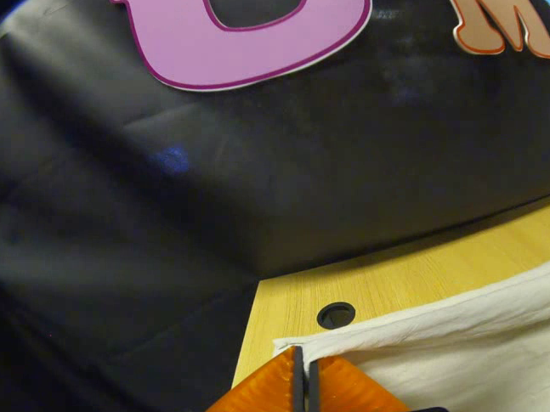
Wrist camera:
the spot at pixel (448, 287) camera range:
0.318 meters
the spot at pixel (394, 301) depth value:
0.341 meters
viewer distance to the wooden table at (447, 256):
0.371 meters
